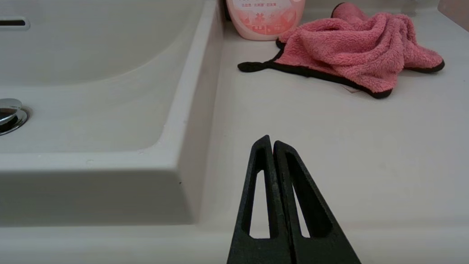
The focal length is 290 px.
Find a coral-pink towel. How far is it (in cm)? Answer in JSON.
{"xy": [356, 50], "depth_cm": 30.3}
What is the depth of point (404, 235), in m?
0.186
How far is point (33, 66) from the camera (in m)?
0.424
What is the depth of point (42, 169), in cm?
15.9
